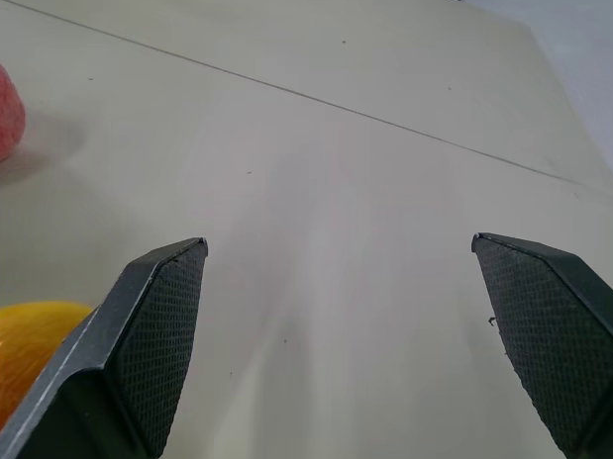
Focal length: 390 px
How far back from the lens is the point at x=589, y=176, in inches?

I'd say 13 in.

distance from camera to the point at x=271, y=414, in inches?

5 in or so.

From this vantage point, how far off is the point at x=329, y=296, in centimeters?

I'd say 17 cm.

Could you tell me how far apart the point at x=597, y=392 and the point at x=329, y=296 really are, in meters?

My estimate is 0.12 m.

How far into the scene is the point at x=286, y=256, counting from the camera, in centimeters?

18 cm or so.

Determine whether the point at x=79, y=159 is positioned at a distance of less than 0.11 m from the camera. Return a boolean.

False

